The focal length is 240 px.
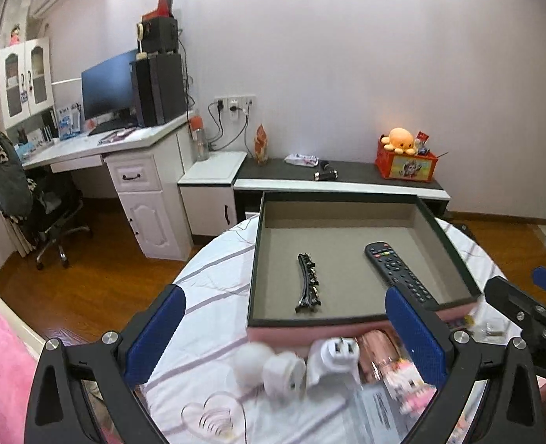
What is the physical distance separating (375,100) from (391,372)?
1385 millimetres

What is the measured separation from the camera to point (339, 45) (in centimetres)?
100.7

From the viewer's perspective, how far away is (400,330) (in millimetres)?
87

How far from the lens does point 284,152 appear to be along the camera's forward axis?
4.664 ft

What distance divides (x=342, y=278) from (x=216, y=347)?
0.610 feet

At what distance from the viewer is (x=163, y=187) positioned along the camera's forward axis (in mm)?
1046

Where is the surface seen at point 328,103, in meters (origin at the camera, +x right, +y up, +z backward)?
(0.305, 0.668, -1.218)

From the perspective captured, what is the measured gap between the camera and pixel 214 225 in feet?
4.353

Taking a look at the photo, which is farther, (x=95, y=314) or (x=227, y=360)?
(x=95, y=314)

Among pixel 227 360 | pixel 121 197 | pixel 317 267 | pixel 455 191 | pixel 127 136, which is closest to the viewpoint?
pixel 227 360

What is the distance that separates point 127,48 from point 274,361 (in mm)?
1773

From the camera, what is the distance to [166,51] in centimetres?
91.4

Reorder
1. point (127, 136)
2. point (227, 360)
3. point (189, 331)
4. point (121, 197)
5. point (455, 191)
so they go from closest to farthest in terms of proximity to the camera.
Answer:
point (227, 360)
point (189, 331)
point (127, 136)
point (121, 197)
point (455, 191)

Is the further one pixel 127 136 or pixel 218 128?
pixel 218 128

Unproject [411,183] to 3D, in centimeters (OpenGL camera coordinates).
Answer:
(77.1, 20.9, -117.4)

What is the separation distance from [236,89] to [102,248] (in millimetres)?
1384

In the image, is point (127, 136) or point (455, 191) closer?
point (127, 136)

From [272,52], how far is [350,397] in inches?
55.46

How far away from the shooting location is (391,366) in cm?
17.8

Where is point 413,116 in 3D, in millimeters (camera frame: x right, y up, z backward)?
(842, 639, -1180)

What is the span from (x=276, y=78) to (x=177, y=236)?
1.017 m

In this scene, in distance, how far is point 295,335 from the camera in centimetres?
22.6

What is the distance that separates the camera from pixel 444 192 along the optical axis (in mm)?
1108
